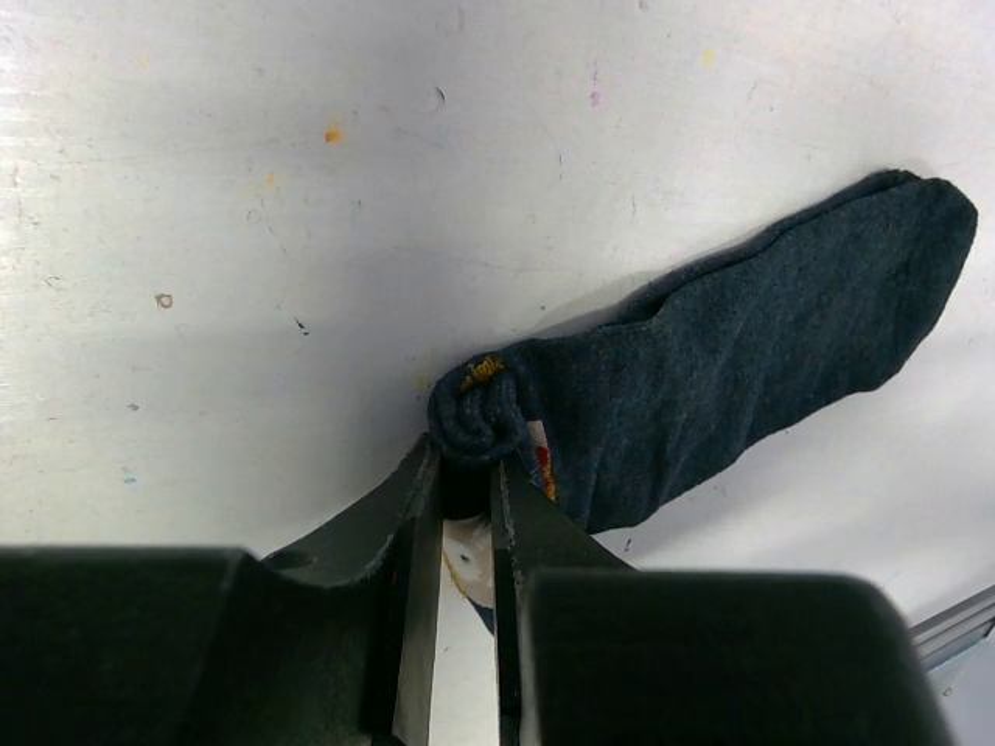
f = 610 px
In the pointing direction, the distance still to close between the jaws and the navy blue knitted sock at x=624, y=412 is 2 centimetres.
The side of the gripper that the navy blue knitted sock at x=624, y=412 is on is the right.
